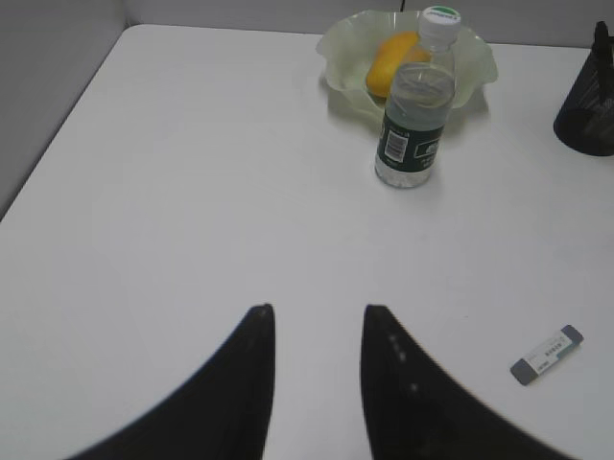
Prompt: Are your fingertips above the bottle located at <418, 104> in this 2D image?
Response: No.

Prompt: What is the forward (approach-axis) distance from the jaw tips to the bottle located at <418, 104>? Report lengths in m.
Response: 0.321m in the pointing direction.

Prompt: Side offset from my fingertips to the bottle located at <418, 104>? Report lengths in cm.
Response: Around 9.3cm right.

